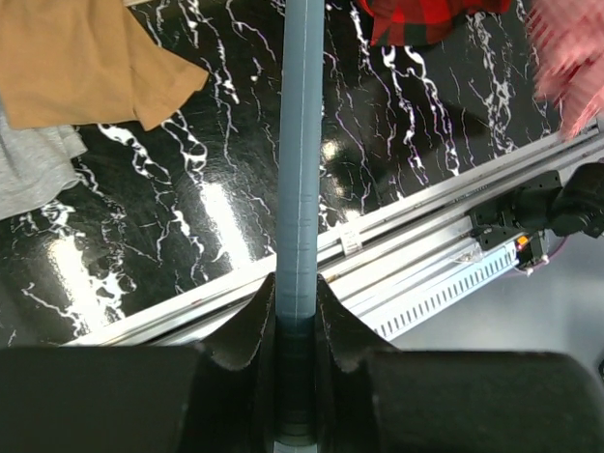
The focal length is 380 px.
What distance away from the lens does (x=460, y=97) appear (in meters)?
0.54

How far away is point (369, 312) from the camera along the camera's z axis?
1.615 feet

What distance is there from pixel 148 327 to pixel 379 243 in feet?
0.97

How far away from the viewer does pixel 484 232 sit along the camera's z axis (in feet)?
1.82

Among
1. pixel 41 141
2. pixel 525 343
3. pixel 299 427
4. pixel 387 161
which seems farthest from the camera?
pixel 525 343

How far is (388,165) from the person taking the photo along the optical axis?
49.9 cm

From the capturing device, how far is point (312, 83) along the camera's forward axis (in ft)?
0.32

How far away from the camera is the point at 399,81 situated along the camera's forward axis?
50.2cm

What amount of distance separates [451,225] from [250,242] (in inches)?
11.74

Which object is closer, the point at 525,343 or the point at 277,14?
the point at 277,14

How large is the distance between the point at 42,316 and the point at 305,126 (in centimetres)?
37.5

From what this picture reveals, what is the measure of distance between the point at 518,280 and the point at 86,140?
2.065ft

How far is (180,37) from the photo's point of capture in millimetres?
395

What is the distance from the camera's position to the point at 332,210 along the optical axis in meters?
0.47

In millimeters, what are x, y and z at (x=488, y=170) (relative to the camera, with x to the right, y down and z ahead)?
(284, -85, 570)

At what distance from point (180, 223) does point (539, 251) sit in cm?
55.8

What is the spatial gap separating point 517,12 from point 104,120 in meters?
0.62

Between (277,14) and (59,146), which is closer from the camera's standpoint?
(59,146)

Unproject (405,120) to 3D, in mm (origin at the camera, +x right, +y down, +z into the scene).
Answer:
(139, -143, 507)

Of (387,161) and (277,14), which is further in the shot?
(387,161)

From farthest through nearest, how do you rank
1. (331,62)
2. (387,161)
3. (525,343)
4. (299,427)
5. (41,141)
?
(525,343) → (387,161) → (331,62) → (41,141) → (299,427)

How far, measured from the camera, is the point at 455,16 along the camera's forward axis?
52.3 centimetres

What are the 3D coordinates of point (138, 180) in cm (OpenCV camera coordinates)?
(-16.6, -4.7, 38.4)
